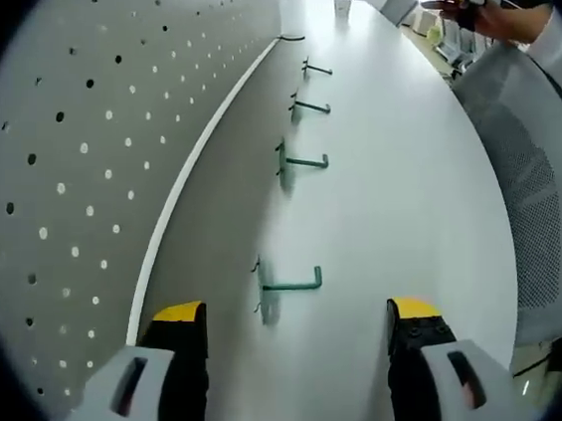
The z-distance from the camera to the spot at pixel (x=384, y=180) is 6.5 inches.
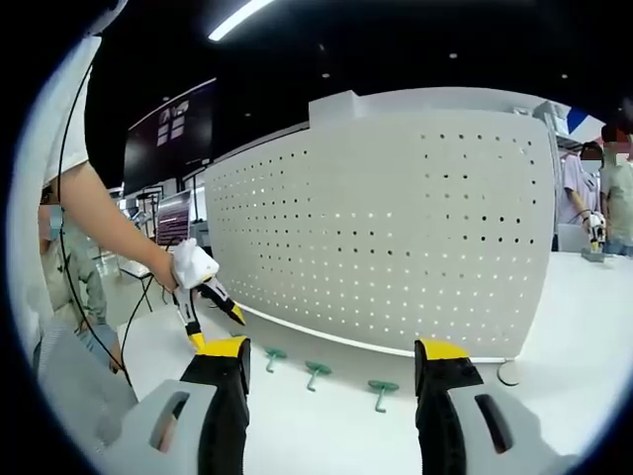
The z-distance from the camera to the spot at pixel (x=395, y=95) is 88.3 inches.
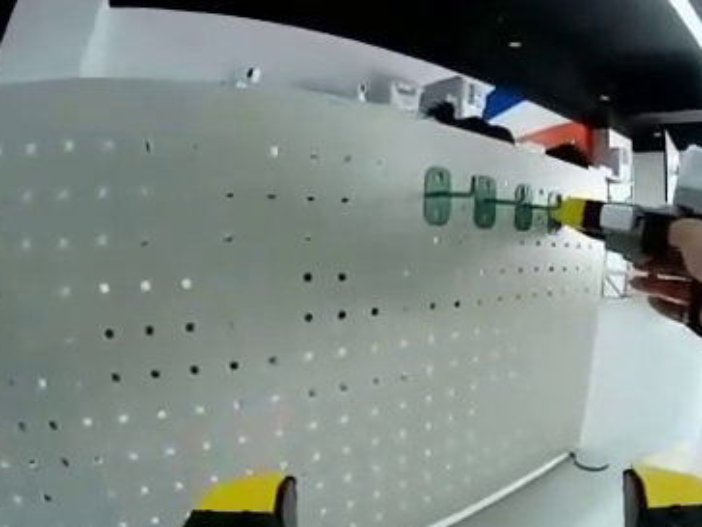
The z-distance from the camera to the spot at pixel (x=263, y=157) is 9.5 inches.
